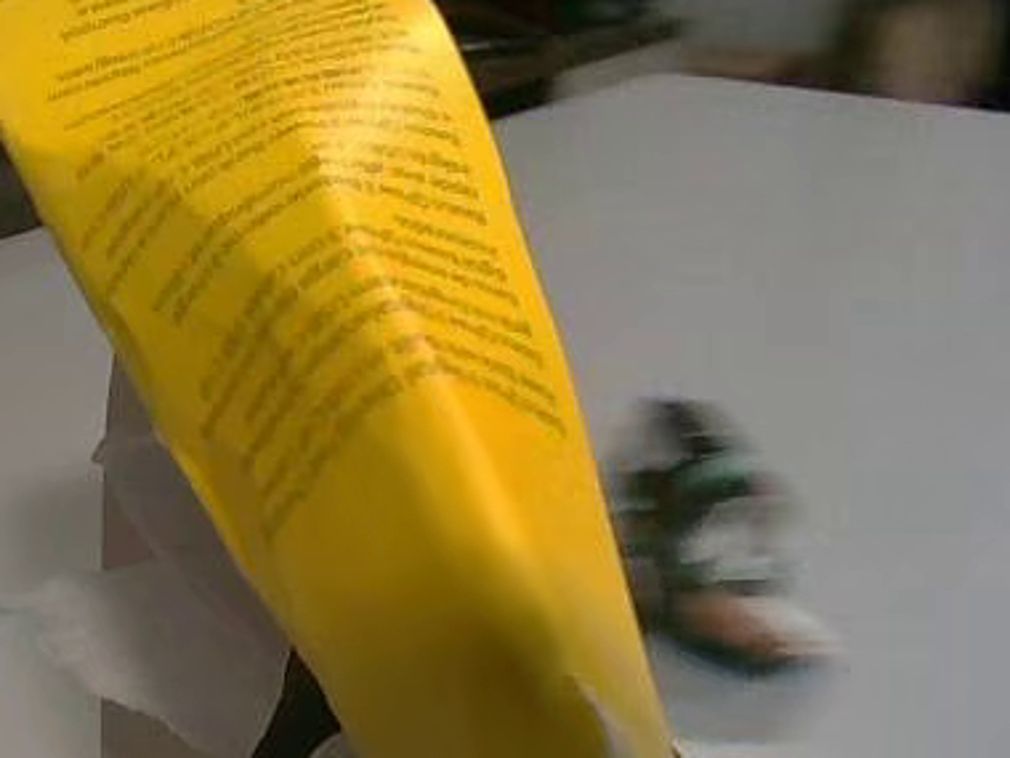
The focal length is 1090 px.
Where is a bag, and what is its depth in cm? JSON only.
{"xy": [314, 363], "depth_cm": 7.1}
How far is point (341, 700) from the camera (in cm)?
6.5
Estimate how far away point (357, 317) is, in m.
0.07
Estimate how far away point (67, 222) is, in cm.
8.6
